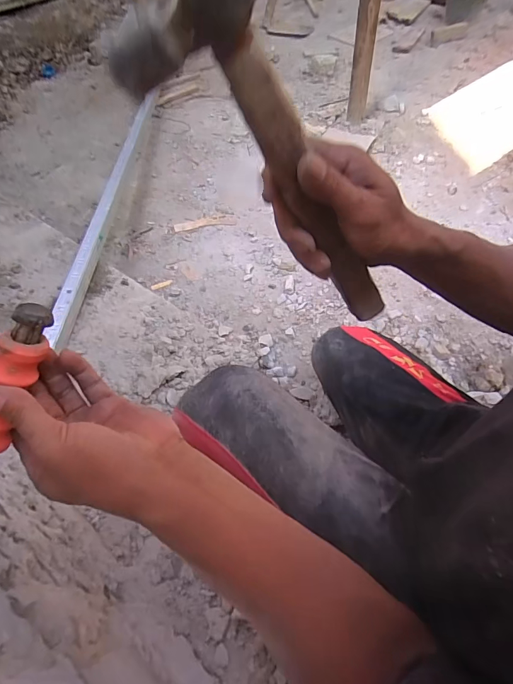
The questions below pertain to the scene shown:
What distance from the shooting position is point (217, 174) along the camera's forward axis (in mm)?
1276

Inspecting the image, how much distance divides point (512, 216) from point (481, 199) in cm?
9.9

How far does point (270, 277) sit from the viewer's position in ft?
3.362

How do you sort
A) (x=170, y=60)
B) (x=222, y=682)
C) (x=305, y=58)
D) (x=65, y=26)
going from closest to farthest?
(x=170, y=60), (x=222, y=682), (x=305, y=58), (x=65, y=26)

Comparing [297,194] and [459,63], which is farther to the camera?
[459,63]

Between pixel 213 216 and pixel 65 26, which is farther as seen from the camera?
pixel 65 26

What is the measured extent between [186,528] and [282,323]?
0.715m

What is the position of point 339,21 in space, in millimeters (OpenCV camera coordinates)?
(416, -1608, 1805)

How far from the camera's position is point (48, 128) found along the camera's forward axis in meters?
1.454

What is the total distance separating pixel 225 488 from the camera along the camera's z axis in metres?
0.288

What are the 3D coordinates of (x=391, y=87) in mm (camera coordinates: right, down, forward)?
(542, -1023, 1463)

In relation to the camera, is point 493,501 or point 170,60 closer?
point 170,60

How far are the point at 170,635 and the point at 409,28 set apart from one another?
237.0 centimetres

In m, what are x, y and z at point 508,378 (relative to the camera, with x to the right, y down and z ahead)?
(0.536, 0.075, 0.814)

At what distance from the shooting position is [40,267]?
93.8 centimetres

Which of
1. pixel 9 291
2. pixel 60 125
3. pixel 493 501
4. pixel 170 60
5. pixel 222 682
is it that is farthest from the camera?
pixel 60 125

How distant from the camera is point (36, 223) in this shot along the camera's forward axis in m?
1.035

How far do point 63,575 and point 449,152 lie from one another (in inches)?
58.39

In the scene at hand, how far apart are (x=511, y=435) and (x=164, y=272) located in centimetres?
93.5

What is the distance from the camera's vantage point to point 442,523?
315 millimetres

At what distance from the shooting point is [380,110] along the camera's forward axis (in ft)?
4.451

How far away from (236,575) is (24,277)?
2.913 ft

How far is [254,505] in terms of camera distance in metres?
0.293
